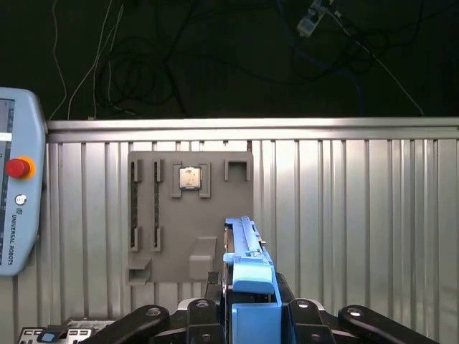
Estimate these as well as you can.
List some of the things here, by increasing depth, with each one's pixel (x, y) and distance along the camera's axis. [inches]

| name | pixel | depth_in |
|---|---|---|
| silver CPU chip | [190, 177] | 17.9 |
| gray plastic motherboard fixture | [180, 203] | 18.3 |

